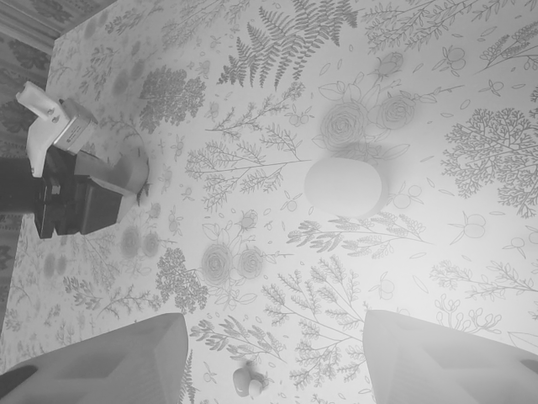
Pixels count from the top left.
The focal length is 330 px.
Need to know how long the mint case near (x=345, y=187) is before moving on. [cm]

It measures roughly 6.0 cm.

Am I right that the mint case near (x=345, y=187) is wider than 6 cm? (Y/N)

N

